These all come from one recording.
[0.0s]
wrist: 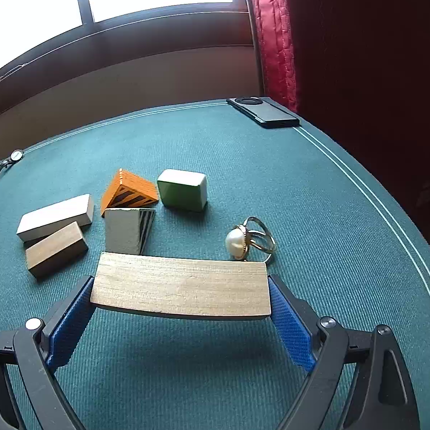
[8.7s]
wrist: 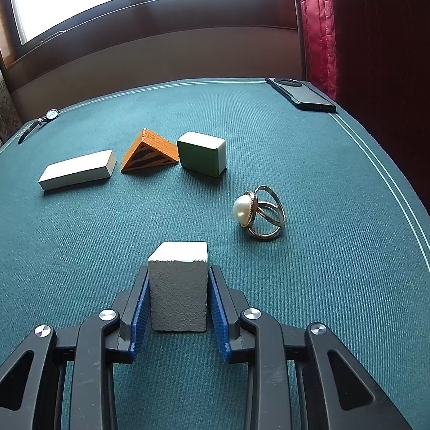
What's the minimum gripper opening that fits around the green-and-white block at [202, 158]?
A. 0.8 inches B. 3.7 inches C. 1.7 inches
C. 1.7 inches
